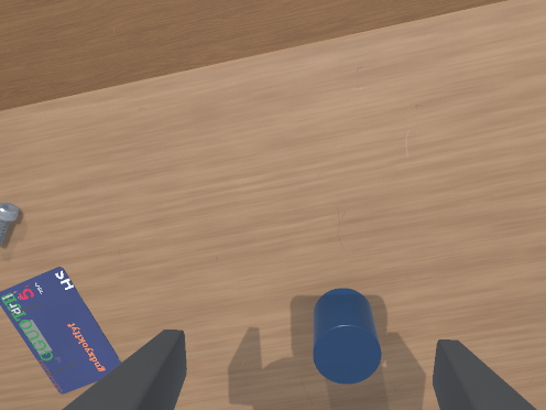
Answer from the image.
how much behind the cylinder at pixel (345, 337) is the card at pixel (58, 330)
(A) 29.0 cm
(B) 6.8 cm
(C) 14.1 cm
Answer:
(B) 6.8 cm
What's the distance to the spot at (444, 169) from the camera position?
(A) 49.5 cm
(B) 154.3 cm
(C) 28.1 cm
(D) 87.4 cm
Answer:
(C) 28.1 cm
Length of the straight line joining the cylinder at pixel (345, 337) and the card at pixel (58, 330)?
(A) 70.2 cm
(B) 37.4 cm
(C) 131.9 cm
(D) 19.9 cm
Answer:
(D) 19.9 cm
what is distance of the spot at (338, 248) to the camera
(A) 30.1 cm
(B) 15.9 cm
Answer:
(A) 30.1 cm
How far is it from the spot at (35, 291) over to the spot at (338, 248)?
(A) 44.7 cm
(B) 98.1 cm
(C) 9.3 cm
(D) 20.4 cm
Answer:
(D) 20.4 cm
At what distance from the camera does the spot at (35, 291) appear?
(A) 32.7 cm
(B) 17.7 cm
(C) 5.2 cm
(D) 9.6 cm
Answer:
(A) 32.7 cm
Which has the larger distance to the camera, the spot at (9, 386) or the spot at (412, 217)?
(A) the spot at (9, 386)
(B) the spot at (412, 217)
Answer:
(A) the spot at (9, 386)
